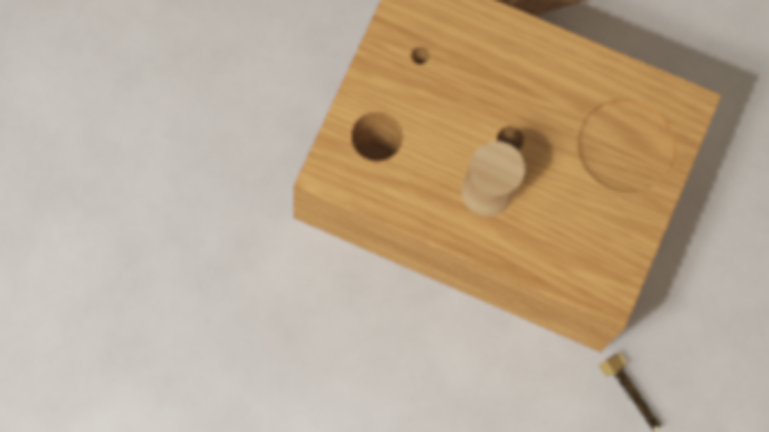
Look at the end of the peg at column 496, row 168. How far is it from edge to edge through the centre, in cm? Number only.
3
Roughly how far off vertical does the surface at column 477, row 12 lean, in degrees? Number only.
90
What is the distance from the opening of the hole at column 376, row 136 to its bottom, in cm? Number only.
5
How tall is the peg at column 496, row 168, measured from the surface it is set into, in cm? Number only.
4
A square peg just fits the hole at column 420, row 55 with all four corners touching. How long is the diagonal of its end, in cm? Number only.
1
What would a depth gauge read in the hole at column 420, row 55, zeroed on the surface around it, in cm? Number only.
2
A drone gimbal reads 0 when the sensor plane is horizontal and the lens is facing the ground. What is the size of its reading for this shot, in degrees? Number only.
15
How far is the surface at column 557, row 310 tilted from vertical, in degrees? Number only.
1
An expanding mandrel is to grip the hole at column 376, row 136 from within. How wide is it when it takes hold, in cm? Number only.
3
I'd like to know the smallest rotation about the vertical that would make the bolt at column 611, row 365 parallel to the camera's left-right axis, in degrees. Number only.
57
